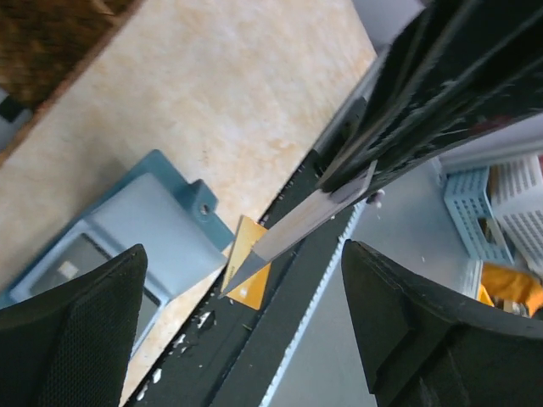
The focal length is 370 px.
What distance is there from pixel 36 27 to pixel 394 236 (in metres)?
0.55

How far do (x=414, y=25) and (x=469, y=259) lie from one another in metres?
0.86

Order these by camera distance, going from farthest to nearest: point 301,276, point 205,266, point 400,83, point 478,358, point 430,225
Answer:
point 430,225, point 301,276, point 205,266, point 400,83, point 478,358

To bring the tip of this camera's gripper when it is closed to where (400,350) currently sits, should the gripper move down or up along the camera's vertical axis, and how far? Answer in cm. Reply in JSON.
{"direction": "down", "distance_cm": 1.9}

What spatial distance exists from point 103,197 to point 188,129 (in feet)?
0.38

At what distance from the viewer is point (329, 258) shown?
18.84 inches

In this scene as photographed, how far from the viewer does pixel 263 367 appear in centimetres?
36.8

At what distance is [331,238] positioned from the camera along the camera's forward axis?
487mm

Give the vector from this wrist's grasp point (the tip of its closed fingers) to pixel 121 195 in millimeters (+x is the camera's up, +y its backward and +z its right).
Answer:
(25, -112, -100)

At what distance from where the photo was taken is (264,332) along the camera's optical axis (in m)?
0.38

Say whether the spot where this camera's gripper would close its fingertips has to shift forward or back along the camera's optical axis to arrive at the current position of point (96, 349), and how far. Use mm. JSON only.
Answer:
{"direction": "back", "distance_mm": 60}

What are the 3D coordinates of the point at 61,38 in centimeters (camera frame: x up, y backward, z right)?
(11.9, -25.2, -15.1)

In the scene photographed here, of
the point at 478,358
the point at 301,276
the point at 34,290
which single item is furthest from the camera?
the point at 301,276

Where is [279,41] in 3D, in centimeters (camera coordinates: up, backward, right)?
(21.4, -48.5, 1.0)

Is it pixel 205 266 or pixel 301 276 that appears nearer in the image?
pixel 205 266

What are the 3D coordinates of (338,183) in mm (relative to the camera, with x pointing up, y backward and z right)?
(8, -145, 26)

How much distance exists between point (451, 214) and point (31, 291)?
0.81 metres

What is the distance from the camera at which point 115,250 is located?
0.27m

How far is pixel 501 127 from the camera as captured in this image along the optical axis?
4.64 inches

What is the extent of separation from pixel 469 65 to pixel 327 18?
0.54m

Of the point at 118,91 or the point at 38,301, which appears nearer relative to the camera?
the point at 38,301

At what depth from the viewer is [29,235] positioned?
0.24 m

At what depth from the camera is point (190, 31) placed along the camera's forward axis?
0.38m

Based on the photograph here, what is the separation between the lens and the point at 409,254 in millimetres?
653

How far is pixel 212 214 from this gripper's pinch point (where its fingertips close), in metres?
0.14

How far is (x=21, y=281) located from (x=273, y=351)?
249 mm
